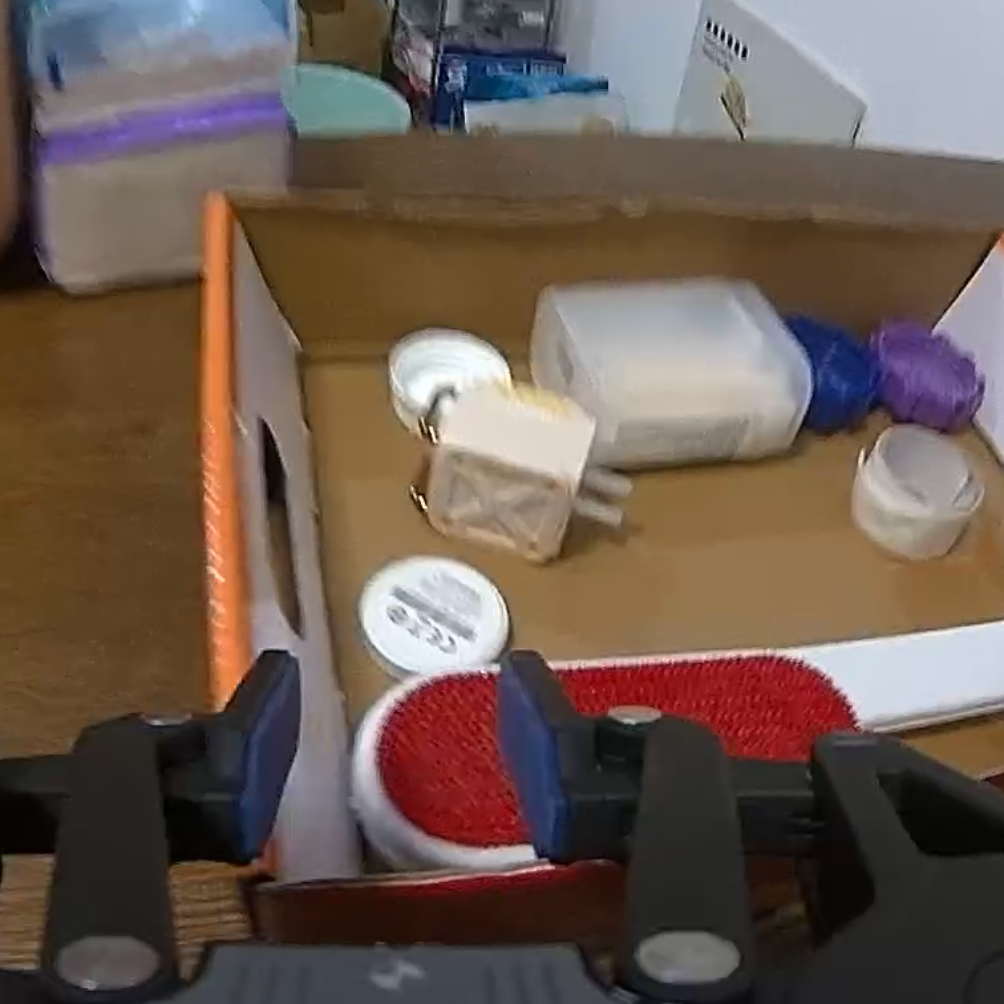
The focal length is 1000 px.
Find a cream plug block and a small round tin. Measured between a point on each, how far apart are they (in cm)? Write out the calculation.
Cream plug block: pixel (514, 481), depth: about 28.0 cm
Small round tin: pixel (434, 614), depth: about 27.0 cm
Difference in the image plane: about 4.3 cm
Depth difference = 28.0 - 27.0 = 1.0 cm
Distance = sqrt(difference in the image plane^2 + depth difference^2) = sqrt(4.3^2 + 1.0^2) = 4.4 cm
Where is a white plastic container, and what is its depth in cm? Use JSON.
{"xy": [673, 368], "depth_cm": 31.6}
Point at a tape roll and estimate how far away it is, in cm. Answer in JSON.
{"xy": [919, 488], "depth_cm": 31.6}
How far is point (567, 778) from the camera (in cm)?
10.0
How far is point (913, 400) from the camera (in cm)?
35.5
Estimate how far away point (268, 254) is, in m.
0.326
